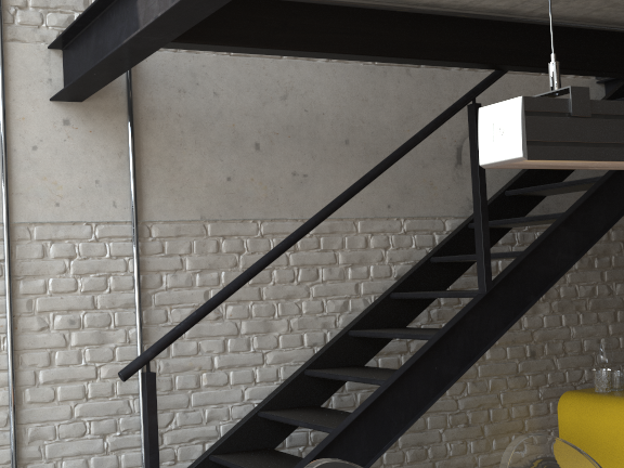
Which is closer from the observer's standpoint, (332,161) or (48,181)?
(48,181)

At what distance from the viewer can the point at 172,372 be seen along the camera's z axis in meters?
4.29

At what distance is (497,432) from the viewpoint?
5.18 m

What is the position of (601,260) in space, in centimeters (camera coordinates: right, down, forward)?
(164, 15, 564)

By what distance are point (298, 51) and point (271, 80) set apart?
1.11m

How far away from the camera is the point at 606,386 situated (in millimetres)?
5137

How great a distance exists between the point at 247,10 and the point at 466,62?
0.98 metres

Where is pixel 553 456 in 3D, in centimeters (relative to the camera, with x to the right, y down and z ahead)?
(69, 65, 286)

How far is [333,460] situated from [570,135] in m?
1.16

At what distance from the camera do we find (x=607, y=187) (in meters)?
4.41

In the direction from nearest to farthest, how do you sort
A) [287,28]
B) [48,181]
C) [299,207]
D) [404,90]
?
1. [287,28]
2. [48,181]
3. [299,207]
4. [404,90]

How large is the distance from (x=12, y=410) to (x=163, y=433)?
2.30ft

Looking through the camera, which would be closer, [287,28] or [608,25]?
[287,28]

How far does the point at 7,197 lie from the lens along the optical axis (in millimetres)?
3942

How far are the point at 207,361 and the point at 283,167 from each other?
1.00 metres

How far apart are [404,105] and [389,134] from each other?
188 millimetres

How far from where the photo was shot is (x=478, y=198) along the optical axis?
13.2 feet

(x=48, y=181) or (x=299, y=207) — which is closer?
(x=48, y=181)

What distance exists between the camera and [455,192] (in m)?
5.15

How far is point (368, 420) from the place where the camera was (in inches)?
146

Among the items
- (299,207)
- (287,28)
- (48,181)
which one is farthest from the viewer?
(299,207)

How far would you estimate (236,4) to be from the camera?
3413mm

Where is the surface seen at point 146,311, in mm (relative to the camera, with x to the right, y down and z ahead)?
(-740, 347, 4250)
